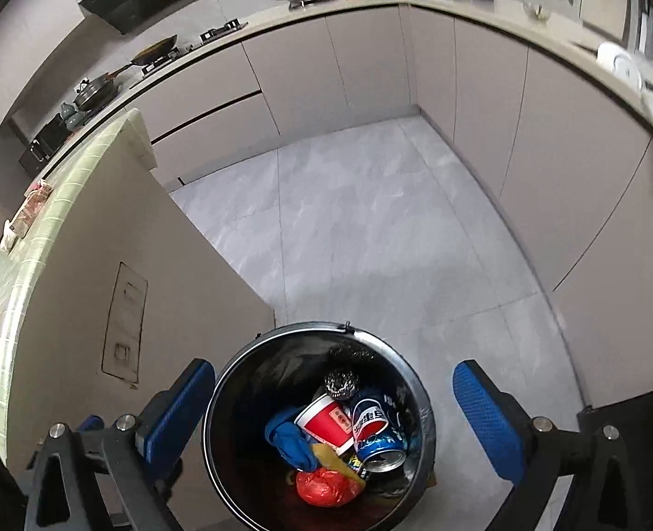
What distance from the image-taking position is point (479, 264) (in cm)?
99.1

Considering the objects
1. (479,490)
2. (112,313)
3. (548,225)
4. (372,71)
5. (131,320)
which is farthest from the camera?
(372,71)

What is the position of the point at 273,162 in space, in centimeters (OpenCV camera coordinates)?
(-31.6, -61.8, 162.0)

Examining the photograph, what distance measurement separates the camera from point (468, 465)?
0.641m

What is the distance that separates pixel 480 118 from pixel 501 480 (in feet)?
4.297

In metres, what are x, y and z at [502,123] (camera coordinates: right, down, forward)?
(0.615, -0.511, 0.779)

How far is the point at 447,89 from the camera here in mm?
1060

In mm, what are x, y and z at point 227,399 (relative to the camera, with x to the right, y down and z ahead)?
(-114, 151, 285)

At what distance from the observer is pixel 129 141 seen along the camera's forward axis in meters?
0.393

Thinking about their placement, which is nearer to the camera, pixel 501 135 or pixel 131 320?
pixel 131 320

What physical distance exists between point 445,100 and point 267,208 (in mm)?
1056

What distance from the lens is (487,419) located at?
7.4 centimetres

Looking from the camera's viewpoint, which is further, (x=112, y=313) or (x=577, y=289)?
(x=577, y=289)

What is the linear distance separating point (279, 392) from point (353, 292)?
714 mm

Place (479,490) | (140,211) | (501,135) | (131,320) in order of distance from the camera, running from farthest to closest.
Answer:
(501,135), (479,490), (140,211), (131,320)

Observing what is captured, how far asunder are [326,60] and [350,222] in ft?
2.978

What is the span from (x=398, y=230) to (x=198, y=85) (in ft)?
4.253

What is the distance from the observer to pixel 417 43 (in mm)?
1081

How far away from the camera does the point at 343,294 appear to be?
1.063 m

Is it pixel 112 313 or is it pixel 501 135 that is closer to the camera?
pixel 112 313

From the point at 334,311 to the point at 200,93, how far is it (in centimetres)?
135.0

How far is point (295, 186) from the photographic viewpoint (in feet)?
4.764

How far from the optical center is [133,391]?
0.330m
